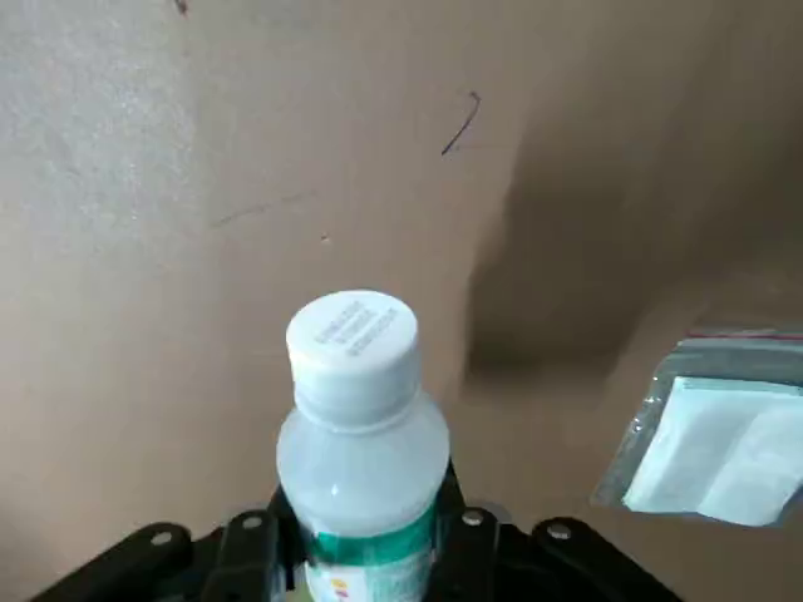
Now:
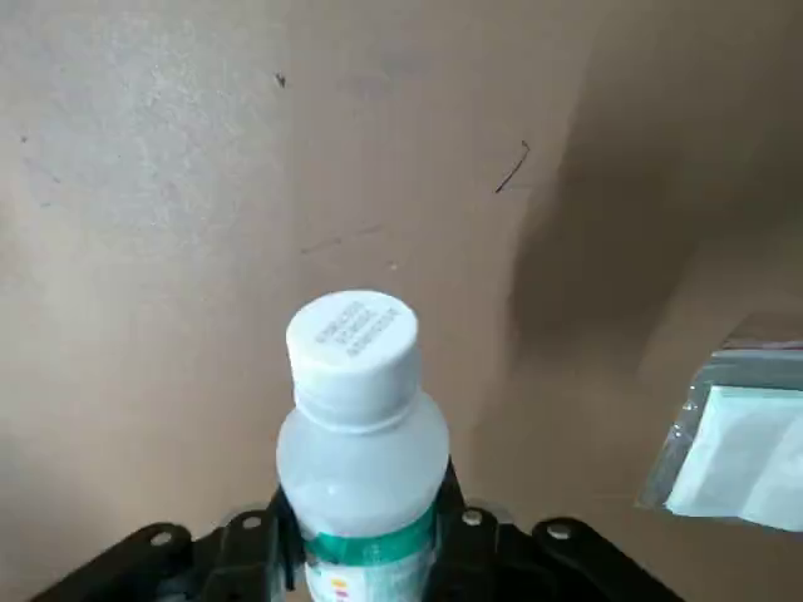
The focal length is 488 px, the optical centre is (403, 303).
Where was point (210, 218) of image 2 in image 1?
[109, 181]
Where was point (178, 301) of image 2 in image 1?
[81, 279]
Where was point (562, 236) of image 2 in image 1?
[517, 207]
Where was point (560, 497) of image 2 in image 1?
[514, 494]
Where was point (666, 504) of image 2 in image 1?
[624, 501]
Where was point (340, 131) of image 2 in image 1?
[258, 75]
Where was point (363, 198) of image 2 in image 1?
[288, 159]
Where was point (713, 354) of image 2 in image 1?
[678, 342]
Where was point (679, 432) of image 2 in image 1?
[639, 425]
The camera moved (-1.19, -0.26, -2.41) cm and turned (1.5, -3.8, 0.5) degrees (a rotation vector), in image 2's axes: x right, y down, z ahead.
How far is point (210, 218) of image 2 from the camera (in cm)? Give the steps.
In image 1: (109, 181)
Lens distortion: small
With the camera's turn undone = (109, 181) rotated by (-1.5, 3.8, -0.5) degrees = (152, 201)
Disparity in x = 152 - 210 = -58 px
Pixels from centre = 152 - 403 = -251 px
Depth = (focal length * move right - pixels from centre * move ahead) / disparity = (488 * (-1.19) - (-251) * (-2.41)) / (-58) = (-580.72 - 604.91) / (-58) = -1185.63 / (-58) = 20.4 cm
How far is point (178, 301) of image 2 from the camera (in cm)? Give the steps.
In image 1: (81, 279)
Lens distortion: small
With the camera's turn undone = (81, 279) rotated by (-1.5, 3.8, -0.5) degrees = (126, 295)
Disparity in x = 126 - 178 = -52 px
Pixels from centre = 126 - 403 = -277 px
Depth = (focal length * move right - pixels from centre * move ahead) / disparity = (488 * (-1.19) - (-277) * (-2.41)) / (-52) = (-580.72 - 667.57) / (-52) = -1248.29 / (-52) = 24.0 cm
